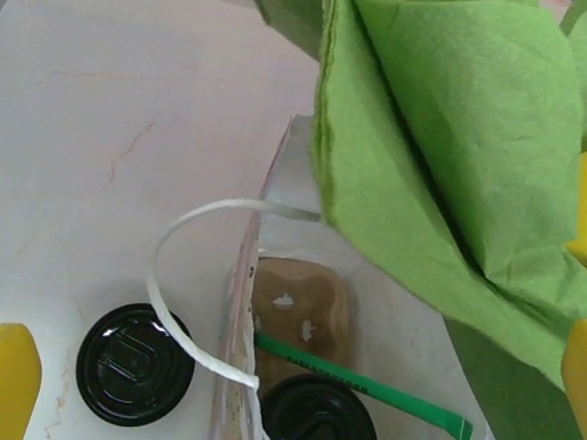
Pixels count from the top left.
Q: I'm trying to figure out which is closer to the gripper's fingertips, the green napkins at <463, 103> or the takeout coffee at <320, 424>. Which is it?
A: the green napkins
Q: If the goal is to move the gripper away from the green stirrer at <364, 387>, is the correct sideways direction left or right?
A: left
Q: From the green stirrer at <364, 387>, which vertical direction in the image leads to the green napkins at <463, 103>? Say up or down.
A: up
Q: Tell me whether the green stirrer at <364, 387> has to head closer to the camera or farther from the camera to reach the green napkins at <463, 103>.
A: closer
